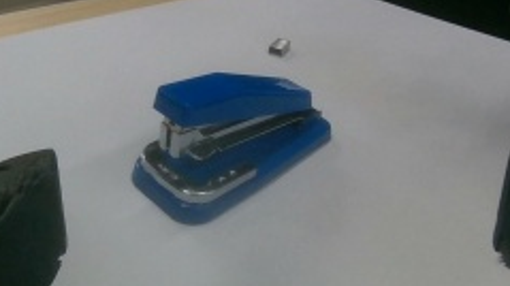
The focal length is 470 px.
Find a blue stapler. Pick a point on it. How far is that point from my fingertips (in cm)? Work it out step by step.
Where the fingertips would meet: at (272, 167), depth ~ 11.4 cm
Blue stapler: at (244, 126), depth ~ 26.7 cm
Forward = object depth - fingertip depth = 26.7 - 11.4 = 15.3 cm
Right of the fingertips ~ -0.3 cm
Down from the fingertips ~ -1.3 cm
Straight-line distance = sqrt(forward**2 + right**2 + down**2) = sqrt(15.3**2 + (-0.3)**2 + (-1.3)**2) = 15.4 cm
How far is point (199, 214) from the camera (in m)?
0.236
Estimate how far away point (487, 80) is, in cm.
43.5
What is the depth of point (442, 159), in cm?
31.5
